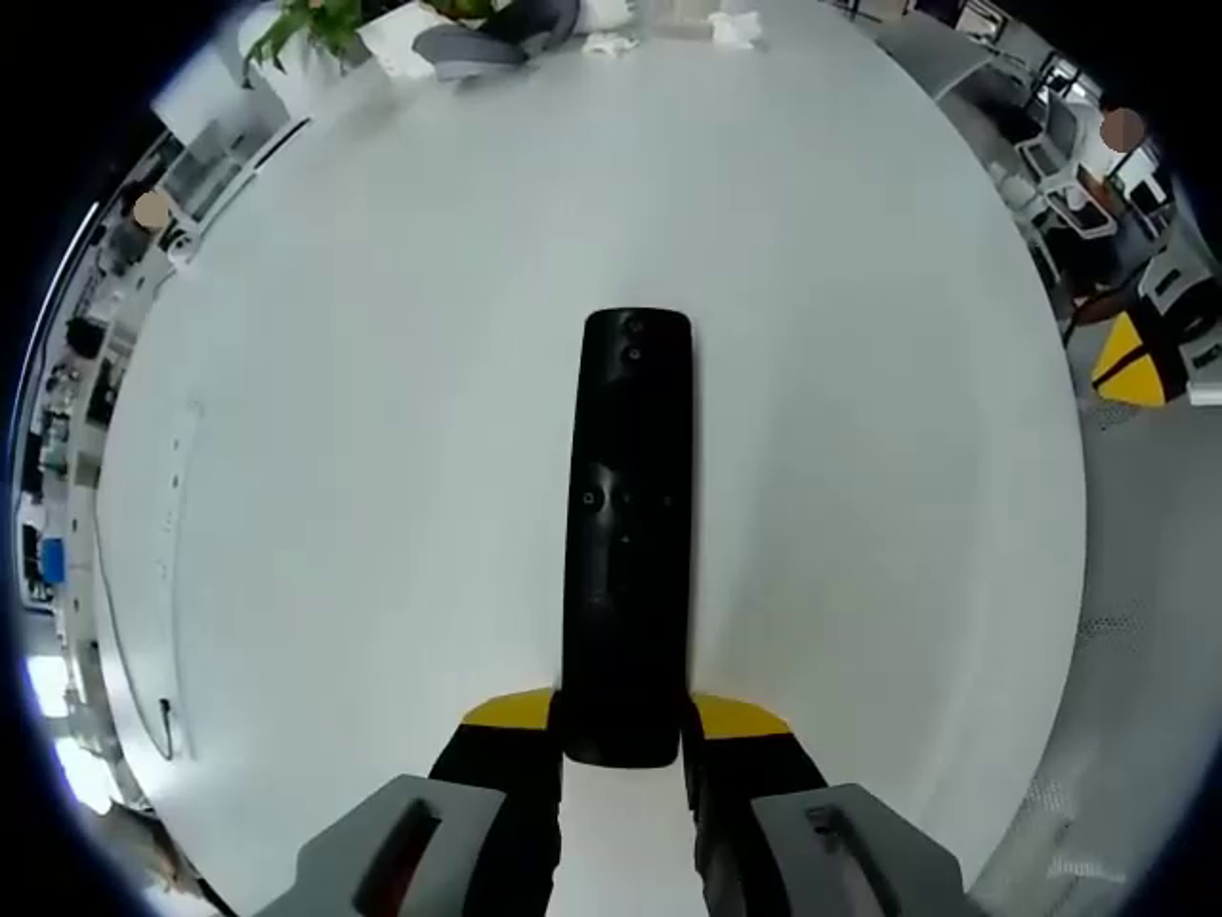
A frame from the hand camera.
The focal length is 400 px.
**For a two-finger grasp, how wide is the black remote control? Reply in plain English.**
The estimated width of the black remote control is 3.5 centimeters.

